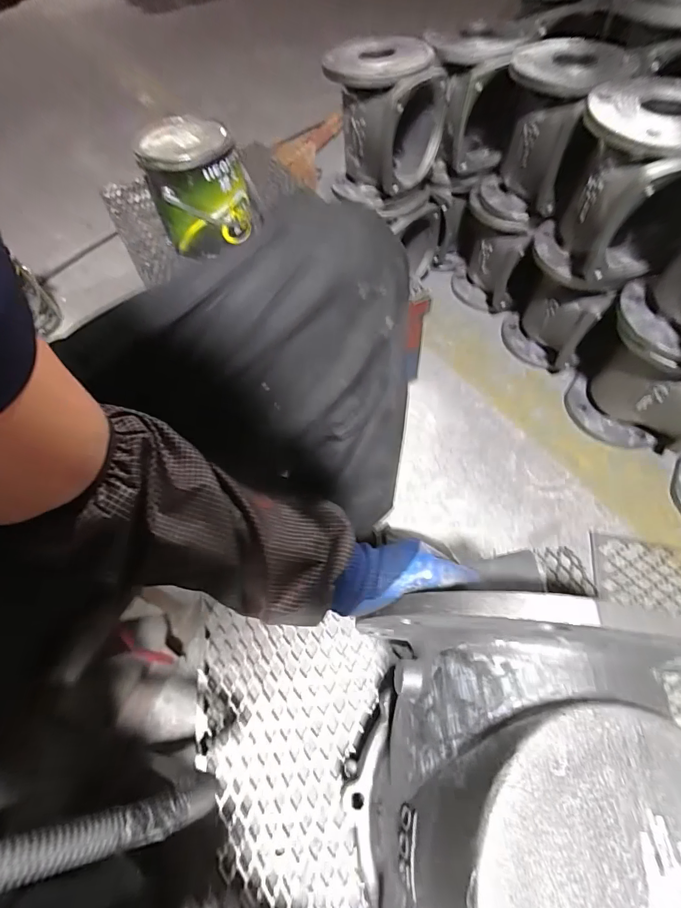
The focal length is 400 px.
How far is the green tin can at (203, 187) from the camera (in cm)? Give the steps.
Edge pixels: (167, 117), (221, 251)
Physical size ≈ 24.5 cm
Apparent size = √((221 − 167)² + (251 − 117)²) = 144 px
Depth = focal length × physical size ÷ apparent size = 400 × 24.5 ÷ 144 = 68.1 cm
